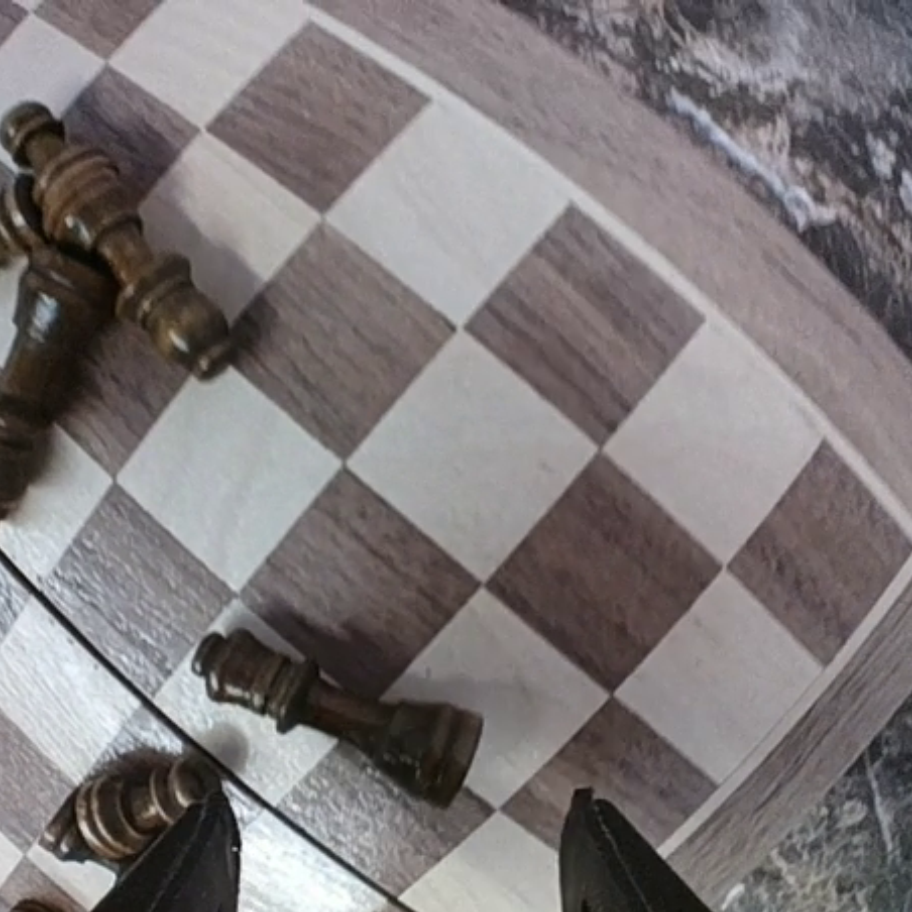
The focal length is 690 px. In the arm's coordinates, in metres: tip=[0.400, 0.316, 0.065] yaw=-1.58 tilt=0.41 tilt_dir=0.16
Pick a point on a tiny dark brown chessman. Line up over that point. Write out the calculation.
Tiny dark brown chessman: pixel (422, 745)
Where the gripper would land: (406, 792)
Gap right in the picture: about 0.003 m
Gap up in the picture: about 0.009 m
Picture right, in the arm's axes = (cos(yaw), sin(yaw)) = (cos(-1.58), sin(-1.58)) = (-0.009, -1.000)
Picture up, in the arm's axes = (-sin(yaw), cos(yaw)) = (1.000, -0.009)
Move = gap right * picture right + gap up * picture up = 0.003 * (-0.009, -1.000) + 0.009 * (1.000, -0.009) = (0.009, -0.003) m
Goal = tip + move = (0.400, 0.316) + (0.009, -0.003) = (0.409, 0.313) m
Length of the move = sqrt(0.009^2 + (-0.003)^2) = 0.009 m
Lined up already (within 0.02 m)? 0.009 < 0.02, so yes
